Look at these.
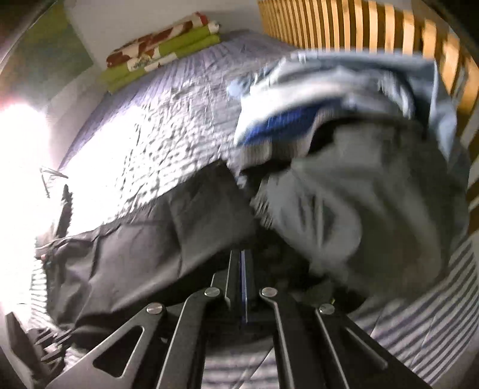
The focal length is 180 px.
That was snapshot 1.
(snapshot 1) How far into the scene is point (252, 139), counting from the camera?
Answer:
About 19.3cm.
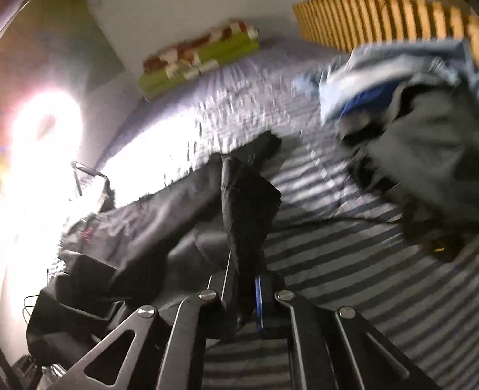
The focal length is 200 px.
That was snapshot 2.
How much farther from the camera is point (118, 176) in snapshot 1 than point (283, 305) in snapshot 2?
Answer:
29.3cm.
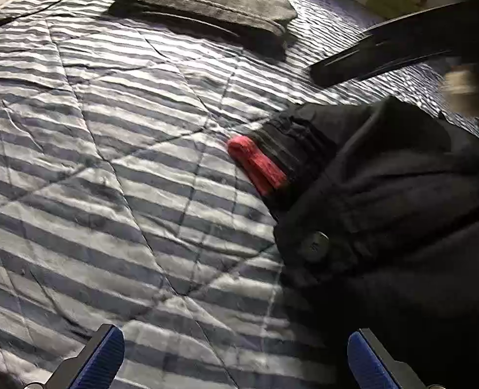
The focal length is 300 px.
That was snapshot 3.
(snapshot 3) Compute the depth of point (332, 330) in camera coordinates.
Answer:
About 17.3cm.
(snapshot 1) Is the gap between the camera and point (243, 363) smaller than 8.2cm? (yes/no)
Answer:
No.
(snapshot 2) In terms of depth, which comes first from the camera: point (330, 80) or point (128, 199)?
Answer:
Point (330, 80).
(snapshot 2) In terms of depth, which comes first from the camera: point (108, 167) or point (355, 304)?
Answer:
Point (355, 304).
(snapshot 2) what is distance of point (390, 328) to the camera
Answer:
About 11.0cm.
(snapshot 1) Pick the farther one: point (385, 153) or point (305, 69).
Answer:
Point (305, 69).
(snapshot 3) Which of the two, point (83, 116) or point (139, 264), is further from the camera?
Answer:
Point (83, 116).
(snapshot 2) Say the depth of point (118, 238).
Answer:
About 31.5cm.
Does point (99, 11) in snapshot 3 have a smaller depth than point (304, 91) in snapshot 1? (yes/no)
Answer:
No.
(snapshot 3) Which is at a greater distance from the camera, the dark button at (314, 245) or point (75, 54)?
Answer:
Point (75, 54).
